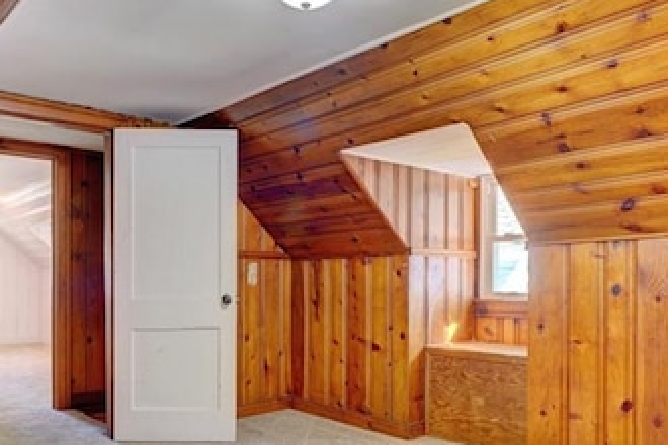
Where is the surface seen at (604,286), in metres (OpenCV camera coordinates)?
(1.31, 0.32, 3.11)

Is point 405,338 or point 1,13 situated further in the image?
point 405,338

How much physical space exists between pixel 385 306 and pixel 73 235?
8.33 ft

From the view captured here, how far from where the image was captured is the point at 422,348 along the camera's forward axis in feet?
13.1

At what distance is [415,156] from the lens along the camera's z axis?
3.90 metres

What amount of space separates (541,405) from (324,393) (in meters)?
1.66

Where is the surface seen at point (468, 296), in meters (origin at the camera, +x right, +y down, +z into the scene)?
(0.94, 0.54, 4.42)

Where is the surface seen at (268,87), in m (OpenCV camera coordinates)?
(-0.36, -0.71, 3.37)

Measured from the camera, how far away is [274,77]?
321 cm

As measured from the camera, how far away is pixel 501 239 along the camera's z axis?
4423mm

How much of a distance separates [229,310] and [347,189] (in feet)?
3.48

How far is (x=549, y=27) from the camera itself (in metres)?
2.37

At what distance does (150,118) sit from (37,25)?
5.18 ft

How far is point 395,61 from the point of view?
9.22 ft

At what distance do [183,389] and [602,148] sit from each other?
8.69ft

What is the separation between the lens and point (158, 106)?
374cm

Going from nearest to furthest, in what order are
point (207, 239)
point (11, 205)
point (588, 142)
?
point (588, 142), point (207, 239), point (11, 205)

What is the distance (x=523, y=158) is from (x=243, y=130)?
175cm

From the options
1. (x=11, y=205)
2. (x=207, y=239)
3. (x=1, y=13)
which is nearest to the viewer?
(x=1, y=13)

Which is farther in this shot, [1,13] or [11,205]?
[11,205]

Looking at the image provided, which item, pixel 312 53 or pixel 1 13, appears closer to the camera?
pixel 1 13

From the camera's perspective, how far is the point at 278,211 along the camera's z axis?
4.42 metres

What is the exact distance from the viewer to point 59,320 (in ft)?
15.1
